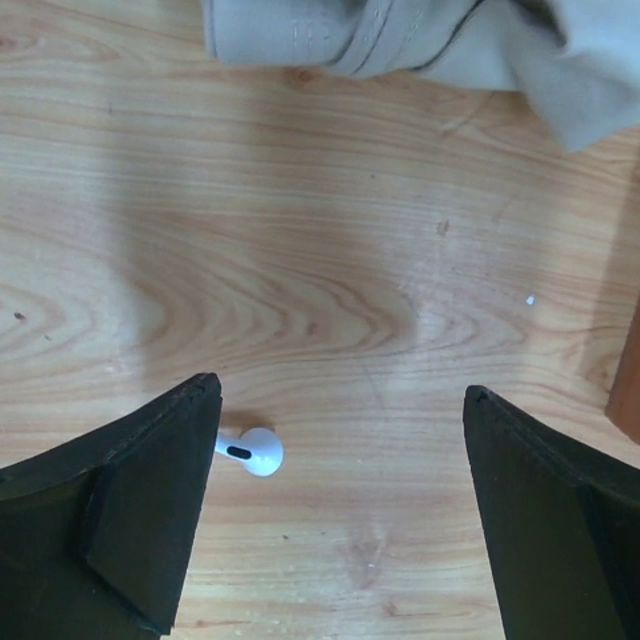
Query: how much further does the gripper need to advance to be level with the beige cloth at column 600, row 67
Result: 0.025 meters.
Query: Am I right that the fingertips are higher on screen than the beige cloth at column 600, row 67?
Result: No.
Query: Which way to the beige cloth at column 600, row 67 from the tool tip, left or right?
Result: Right.
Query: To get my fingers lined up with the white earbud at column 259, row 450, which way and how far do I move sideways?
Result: 0.025 meters to the left.
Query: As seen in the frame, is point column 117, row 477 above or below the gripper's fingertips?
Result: Below.
